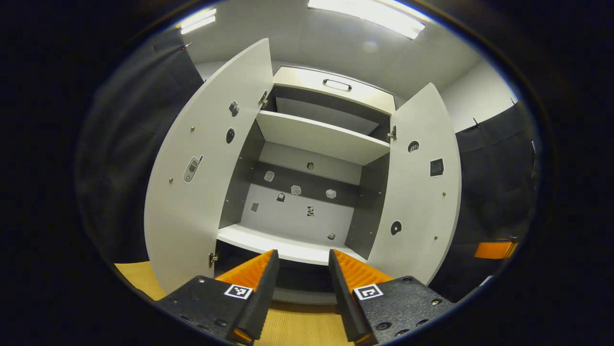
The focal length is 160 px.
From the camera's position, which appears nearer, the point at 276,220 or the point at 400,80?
the point at 276,220

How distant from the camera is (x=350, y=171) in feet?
2.339

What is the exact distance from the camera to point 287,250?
16.79 inches

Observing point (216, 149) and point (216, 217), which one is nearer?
point (216, 149)

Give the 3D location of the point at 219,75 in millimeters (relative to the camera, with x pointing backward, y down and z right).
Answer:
(-188, -202, -151)

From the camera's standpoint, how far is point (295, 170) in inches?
28.16

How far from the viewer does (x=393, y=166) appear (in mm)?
399

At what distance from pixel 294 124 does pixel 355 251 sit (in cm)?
57.2

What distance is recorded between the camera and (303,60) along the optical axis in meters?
1.331

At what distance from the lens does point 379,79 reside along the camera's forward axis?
3.776 feet

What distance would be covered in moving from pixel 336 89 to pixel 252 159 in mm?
454

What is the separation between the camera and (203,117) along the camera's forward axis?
205 millimetres

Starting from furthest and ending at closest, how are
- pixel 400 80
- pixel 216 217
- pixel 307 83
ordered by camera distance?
pixel 400 80, pixel 307 83, pixel 216 217

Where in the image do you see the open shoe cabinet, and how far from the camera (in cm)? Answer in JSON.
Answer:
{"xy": [307, 191], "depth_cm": 70.3}

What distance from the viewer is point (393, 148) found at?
41.6 cm

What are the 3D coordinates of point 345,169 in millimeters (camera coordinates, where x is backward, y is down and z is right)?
(-714, -27, 196)

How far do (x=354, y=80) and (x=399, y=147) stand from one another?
0.373m

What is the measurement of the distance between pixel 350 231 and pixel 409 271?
454 mm
